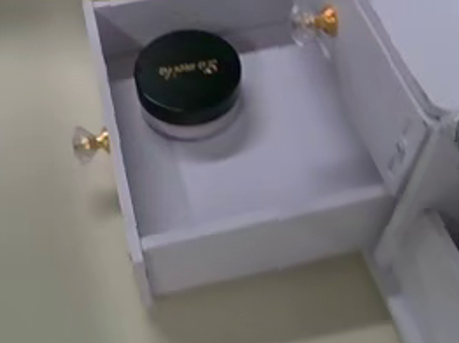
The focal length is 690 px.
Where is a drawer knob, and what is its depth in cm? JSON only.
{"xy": [309, 23], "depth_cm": 28.8}
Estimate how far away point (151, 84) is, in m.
0.33
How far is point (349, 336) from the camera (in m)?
0.30
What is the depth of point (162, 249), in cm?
27.1
